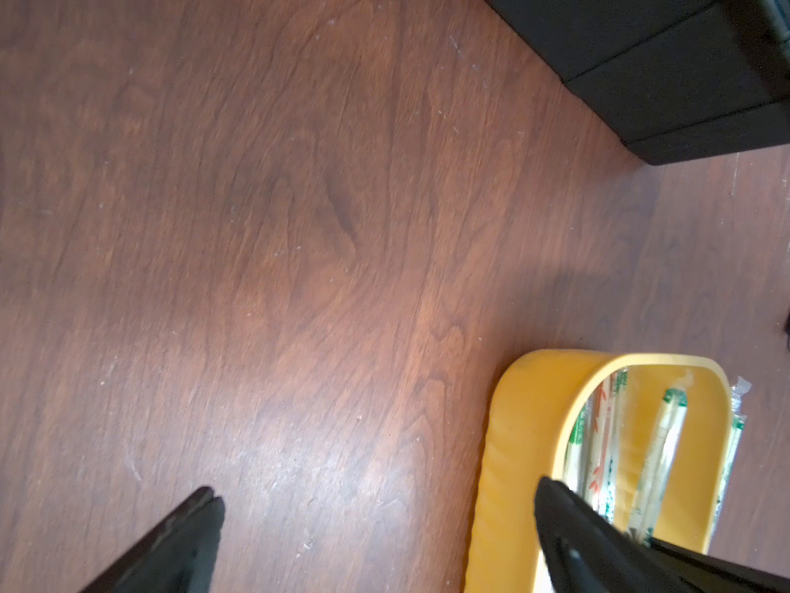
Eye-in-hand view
Input: I want to know the distance between the gripper fingertips and the black toolbox at x=701, y=77. I need it in cm.
Output: 24.0 centimeters
Input: In the approach direction, what's the distance between the fingertips and the shallow yellow plastic tray at x=546, y=386? I need it in cm.
Output: 8.2 centimeters
Input: Determine the left-right offset of the shallow yellow plastic tray at x=546, y=386 from the fingertips. I need it in cm.
Output: 9.0 centimeters right
